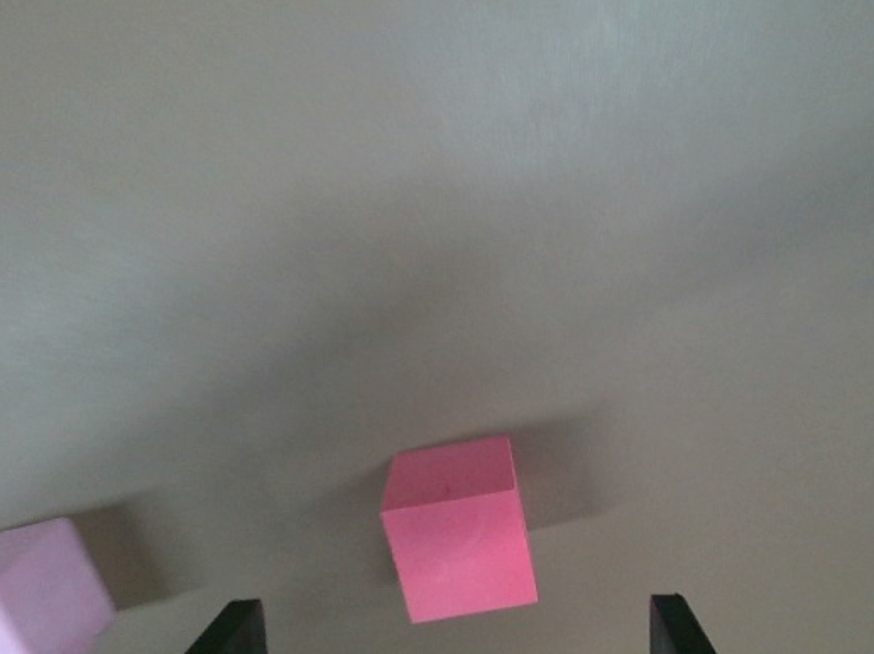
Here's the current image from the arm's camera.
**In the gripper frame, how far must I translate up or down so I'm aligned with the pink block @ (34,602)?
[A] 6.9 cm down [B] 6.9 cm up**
A

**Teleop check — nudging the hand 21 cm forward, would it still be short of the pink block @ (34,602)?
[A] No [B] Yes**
A

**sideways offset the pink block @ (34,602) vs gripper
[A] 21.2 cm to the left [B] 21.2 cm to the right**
A

